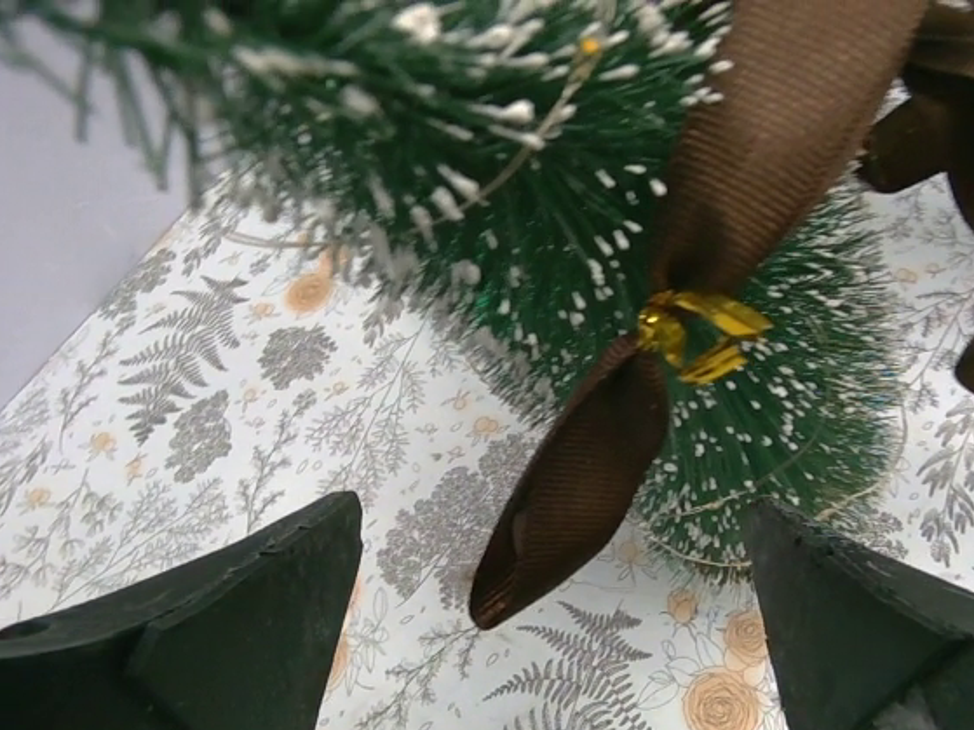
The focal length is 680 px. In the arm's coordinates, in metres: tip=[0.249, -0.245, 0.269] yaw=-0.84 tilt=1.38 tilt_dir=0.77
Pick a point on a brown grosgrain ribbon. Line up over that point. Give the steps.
Brown grosgrain ribbon: pixel (762, 152)
Where the gripper would land: (636, 684)
Error right in the image ~ 0.039 m
Error up in the image ~ 0.009 m
Image right, in the arm's axes = (cos(yaw), sin(yaw)) = (cos(-0.84), sin(-0.84)) = (0.667, -0.745)
Image up, in the arm's axes = (-sin(yaw), cos(yaw)) = (0.745, 0.667)
Move = error right * image right + error up * image up = 0.039 * (0.667, -0.745) + 0.009 * (0.745, 0.667) = (0.033, -0.023) m
New position = tip + move = (0.249, -0.245) + (0.033, -0.023) = (0.282, -0.268) m
Length of the move = sqrt(0.033**2 + (-0.023)**2) = 0.040 m
Lined up before the move (within 0.02 m)? 0.040 >= 0.02, so no
